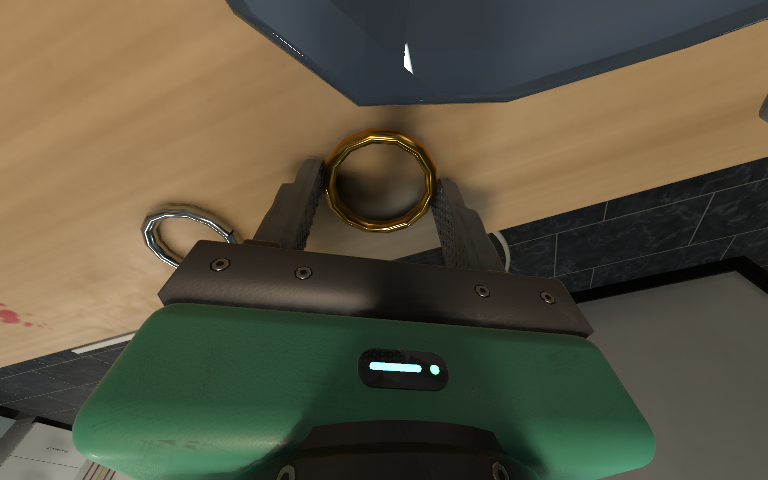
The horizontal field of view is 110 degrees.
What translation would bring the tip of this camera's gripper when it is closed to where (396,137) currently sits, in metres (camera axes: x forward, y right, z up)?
(-0.026, 0.009, 0.019)

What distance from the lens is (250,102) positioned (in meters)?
0.134

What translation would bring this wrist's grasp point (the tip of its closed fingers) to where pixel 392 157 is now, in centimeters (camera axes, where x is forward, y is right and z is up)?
(-0.7, 0.7, 1.4)

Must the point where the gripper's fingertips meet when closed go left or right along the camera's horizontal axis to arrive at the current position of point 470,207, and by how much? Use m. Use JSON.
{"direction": "right", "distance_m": 0.059}

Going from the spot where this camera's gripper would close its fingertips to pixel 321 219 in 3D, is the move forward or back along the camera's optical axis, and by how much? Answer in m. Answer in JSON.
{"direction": "forward", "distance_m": 0.020}

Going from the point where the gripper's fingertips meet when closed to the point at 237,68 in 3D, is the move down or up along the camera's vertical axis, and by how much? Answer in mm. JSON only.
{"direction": "up", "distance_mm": 46}

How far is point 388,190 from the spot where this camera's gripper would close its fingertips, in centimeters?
0.8

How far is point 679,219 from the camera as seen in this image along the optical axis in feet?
3.955

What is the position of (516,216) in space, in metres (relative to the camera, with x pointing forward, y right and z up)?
(0.183, 0.089, 0.016)

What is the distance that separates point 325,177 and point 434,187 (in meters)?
0.061

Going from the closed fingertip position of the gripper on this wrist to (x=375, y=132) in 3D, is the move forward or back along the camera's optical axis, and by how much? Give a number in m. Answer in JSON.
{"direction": "back", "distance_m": 0.027}

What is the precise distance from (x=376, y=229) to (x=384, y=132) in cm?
6.1

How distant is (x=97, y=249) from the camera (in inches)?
7.66

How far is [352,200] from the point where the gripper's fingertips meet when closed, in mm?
22

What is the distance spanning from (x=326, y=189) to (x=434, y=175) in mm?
61

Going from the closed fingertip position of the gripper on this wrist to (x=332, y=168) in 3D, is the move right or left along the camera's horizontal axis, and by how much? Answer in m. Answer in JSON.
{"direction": "left", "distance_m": 0.025}

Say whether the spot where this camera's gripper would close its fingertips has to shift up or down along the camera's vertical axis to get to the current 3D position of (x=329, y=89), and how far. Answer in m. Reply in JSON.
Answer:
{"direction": "up", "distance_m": 0.040}

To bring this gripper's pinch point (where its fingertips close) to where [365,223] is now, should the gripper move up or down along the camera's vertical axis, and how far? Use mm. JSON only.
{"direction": "down", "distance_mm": 22}

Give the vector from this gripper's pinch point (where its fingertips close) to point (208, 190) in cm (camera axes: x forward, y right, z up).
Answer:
(0.4, -10.4, -0.3)

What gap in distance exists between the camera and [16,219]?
0.578ft
